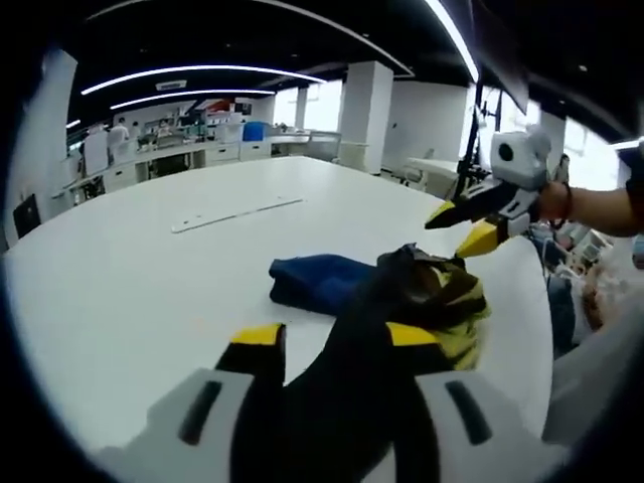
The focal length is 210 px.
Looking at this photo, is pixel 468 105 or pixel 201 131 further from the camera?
pixel 201 131

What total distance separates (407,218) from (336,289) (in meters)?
0.314

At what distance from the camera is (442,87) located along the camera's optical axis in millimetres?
3469

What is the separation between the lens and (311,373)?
143 mm

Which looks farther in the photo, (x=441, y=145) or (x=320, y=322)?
(x=441, y=145)

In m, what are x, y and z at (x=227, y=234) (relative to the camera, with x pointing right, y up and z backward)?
(-0.172, 0.004, -0.324)

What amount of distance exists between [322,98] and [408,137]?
109.85 inches

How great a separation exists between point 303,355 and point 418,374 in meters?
0.123

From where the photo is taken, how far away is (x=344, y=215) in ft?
1.433

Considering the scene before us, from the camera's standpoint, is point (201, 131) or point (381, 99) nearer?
point (381, 99)

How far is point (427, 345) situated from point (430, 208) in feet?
1.745

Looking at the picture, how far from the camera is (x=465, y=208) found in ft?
0.659

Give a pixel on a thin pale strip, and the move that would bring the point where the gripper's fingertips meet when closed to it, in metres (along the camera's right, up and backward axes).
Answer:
(236,212), offset (-0.189, 0.100, -0.275)

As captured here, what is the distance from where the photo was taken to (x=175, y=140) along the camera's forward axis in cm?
252.8

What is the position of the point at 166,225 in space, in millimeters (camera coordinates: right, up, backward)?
(-325, 22, -326)

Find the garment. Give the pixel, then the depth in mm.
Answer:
(403, 302), 152 mm

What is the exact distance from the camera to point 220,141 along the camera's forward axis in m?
2.039

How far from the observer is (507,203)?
18.6cm

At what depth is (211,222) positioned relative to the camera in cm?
35.5

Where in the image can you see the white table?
[131,272]
